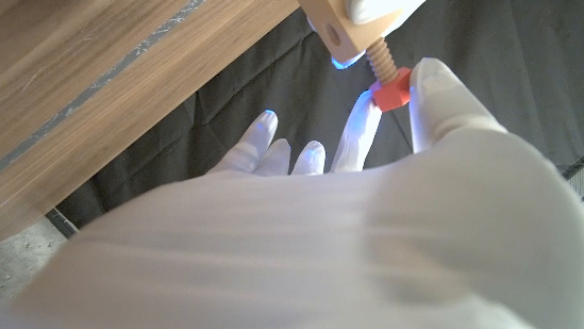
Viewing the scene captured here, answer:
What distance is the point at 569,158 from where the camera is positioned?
2.056 ft

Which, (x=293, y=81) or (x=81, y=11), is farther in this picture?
(x=293, y=81)

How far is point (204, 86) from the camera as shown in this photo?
529mm

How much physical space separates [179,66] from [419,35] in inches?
20.58

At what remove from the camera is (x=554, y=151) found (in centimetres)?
61.9

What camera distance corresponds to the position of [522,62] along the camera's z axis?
0.556 m

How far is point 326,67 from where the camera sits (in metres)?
0.536

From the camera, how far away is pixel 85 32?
0.212 m

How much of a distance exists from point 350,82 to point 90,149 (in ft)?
1.681

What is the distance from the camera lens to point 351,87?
550mm

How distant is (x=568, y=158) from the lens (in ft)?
2.055

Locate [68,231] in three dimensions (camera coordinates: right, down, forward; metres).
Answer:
(-0.491, 0.137, 0.574)

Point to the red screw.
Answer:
[391,92]

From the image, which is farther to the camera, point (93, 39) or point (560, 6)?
point (560, 6)

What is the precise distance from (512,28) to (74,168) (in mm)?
983

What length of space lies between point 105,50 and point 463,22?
0.692 metres

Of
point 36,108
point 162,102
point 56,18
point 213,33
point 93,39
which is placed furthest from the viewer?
point 162,102

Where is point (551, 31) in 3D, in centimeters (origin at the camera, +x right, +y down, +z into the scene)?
(66.7, -31.6, 54.3)
